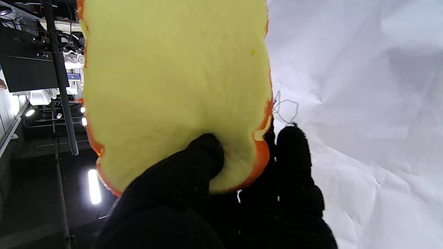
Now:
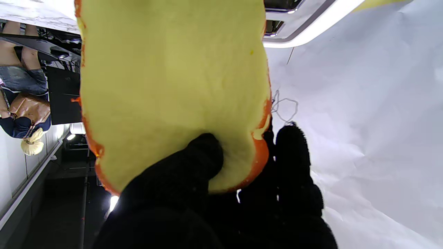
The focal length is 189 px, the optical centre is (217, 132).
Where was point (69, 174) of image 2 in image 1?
[36, 153]
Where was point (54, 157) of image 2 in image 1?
[15, 136]
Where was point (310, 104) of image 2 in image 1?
[276, 58]
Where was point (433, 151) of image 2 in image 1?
[373, 93]
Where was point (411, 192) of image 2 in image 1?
[354, 128]
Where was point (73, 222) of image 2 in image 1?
[51, 199]
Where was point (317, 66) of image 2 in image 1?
[283, 19]
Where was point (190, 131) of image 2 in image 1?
moved
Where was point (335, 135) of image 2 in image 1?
[298, 86]
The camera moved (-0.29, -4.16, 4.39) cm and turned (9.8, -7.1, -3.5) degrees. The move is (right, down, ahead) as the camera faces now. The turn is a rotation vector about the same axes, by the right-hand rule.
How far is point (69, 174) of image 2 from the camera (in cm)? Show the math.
In image 1: (36, 153)
Lens distortion: small
Without the rotation = (36, 153) rotated by (-9.8, 7.1, 3.5) degrees = (70, 173)
Parallax in x = 70 - 69 = 1 px, too small to triangulate
Depth ≈ 499.5 cm
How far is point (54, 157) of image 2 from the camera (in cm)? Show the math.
In image 1: (15, 136)
Lens distortion: small
Without the rotation = (15, 136) rotated by (-9.8, 7.1, 3.5) degrees = (57, 156)
Parallax in x = 57 - 54 = 3 px, too small to triangulate
Depth ≈ 518.4 cm
